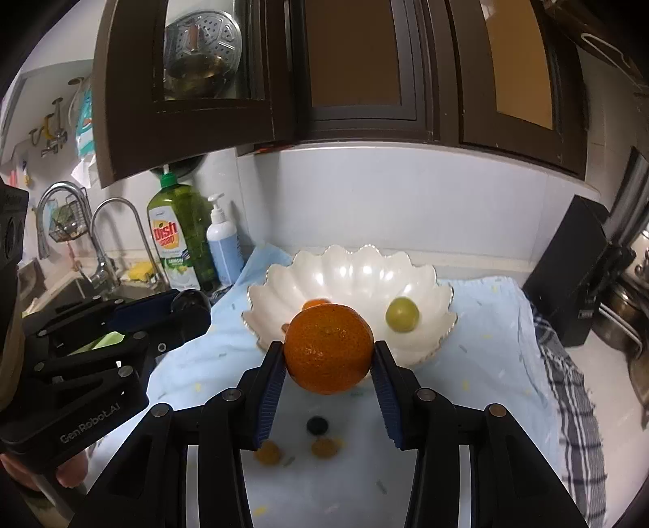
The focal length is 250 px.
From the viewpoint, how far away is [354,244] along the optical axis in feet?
1.529

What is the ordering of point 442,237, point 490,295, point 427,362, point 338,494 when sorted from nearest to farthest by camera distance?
1. point 338,494
2. point 427,362
3. point 490,295
4. point 442,237

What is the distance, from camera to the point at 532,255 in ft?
1.284

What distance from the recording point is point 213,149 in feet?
0.862

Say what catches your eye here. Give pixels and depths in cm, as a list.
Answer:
- orange (329,349): 10.5 cm
- bowl (438,293): 33.5 cm

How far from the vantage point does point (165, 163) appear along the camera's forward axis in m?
0.208

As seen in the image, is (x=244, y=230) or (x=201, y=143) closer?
(x=201, y=143)

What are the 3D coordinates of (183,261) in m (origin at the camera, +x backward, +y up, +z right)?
(-0.418, 0.034, -0.275)

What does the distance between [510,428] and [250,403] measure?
8.7cm

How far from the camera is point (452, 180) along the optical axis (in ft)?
1.193

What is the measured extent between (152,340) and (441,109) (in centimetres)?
52.1

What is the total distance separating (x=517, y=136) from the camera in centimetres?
33.0

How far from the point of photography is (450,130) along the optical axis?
0.369 meters

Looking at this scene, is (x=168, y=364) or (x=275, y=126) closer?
(x=168, y=364)

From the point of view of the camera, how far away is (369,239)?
45.6cm

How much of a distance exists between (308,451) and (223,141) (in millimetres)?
381

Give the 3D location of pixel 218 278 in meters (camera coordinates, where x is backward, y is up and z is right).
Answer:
(-0.485, 0.001, -0.226)

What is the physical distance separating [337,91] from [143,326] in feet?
1.860
